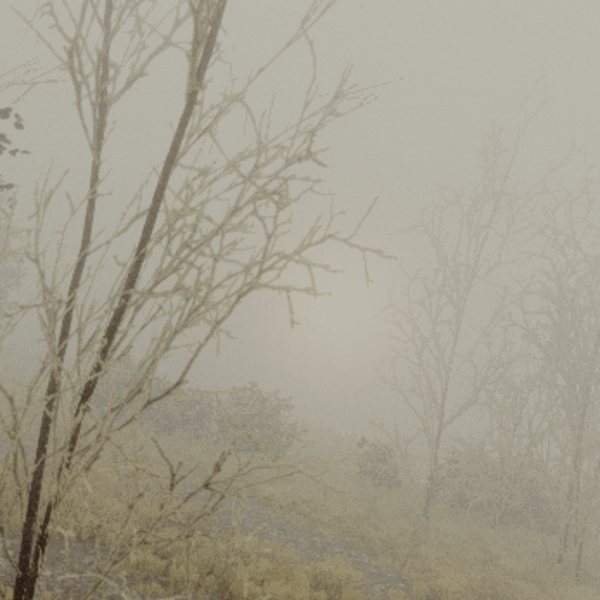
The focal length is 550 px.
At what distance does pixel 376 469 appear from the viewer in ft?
84.1

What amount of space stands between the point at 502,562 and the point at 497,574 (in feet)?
1.72

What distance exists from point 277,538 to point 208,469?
6387 mm

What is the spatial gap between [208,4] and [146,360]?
4132mm

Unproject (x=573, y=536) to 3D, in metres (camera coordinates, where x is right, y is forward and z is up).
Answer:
(7.76, 15.84, -6.83)

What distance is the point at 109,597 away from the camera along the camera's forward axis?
8.56m

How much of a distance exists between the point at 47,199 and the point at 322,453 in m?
27.0

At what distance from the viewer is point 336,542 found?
15325mm

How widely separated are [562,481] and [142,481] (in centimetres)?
1681

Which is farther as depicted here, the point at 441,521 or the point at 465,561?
the point at 441,521

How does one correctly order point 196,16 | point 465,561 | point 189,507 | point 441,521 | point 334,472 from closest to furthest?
point 196,16
point 189,507
point 465,561
point 441,521
point 334,472

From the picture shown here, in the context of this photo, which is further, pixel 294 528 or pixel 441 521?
pixel 441 521

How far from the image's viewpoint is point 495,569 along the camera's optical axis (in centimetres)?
1491

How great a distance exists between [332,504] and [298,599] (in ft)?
31.4

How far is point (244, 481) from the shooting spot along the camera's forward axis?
2004 cm

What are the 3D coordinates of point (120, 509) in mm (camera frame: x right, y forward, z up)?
(-4053, 11923, -4714)

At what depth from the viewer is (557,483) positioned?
72.2ft

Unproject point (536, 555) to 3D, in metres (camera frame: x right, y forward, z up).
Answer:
(7.86, 18.44, -8.62)

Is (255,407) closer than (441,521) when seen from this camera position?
No

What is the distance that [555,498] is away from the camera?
17.3m

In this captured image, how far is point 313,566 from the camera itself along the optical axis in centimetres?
1159

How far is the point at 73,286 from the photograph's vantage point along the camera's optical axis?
20.3ft

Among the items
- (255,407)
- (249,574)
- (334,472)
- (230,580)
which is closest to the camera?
(230,580)
